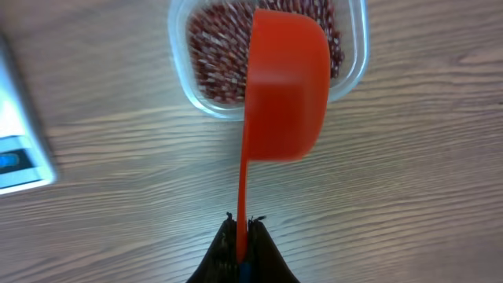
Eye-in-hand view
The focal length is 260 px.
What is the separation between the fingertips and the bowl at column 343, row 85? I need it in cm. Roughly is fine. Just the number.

17

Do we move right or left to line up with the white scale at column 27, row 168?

left

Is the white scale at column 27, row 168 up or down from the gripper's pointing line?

down

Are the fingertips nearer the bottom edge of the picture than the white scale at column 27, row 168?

yes

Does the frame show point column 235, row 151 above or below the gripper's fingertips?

above

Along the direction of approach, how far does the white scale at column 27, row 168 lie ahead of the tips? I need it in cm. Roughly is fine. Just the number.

16

